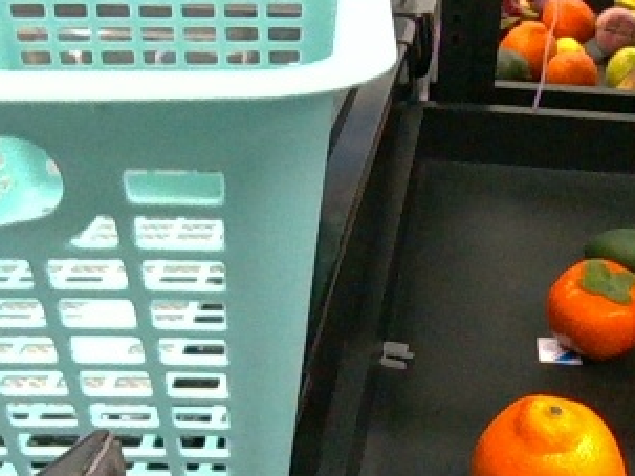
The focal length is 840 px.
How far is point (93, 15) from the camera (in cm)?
52.1
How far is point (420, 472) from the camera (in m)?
0.58
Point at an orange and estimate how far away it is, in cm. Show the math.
Pixel: (545, 468)
Endpoints: (472, 471), (625, 471)
Size in the image = 625 - 472 = 153 px
Physical size: about 9.3 cm
Distance = focal length * physical size / size in the image = 840 * 9.3 / 153 = 51.1 cm
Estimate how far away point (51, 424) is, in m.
0.28
